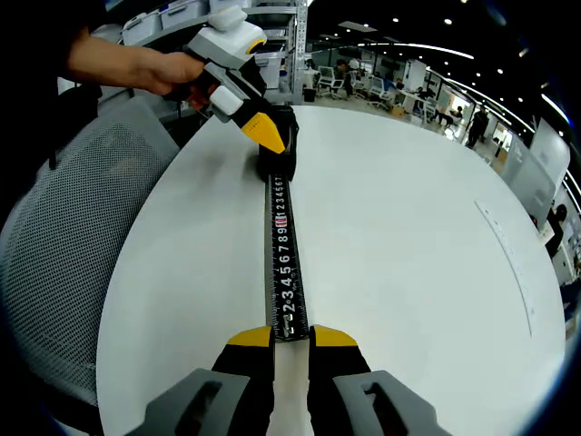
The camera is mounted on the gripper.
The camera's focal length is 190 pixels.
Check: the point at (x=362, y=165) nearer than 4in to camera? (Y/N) N
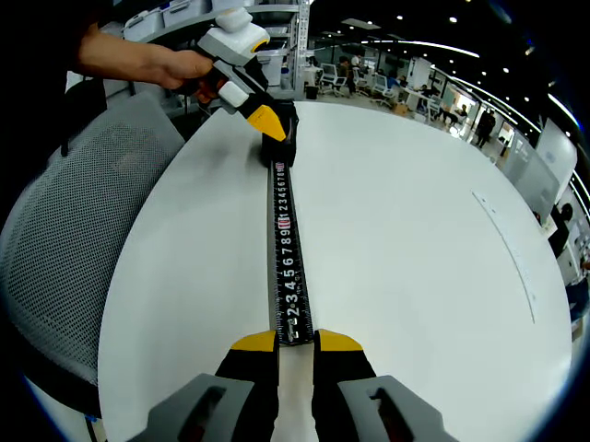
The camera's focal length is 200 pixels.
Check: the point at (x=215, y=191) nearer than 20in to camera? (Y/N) Y
